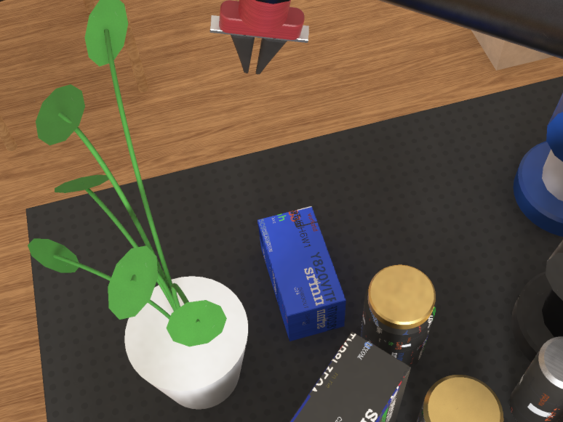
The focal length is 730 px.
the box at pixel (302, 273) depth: 31.8 inches
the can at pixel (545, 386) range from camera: 26.7 inches
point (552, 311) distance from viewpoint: 30.4 inches
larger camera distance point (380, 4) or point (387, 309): point (380, 4)
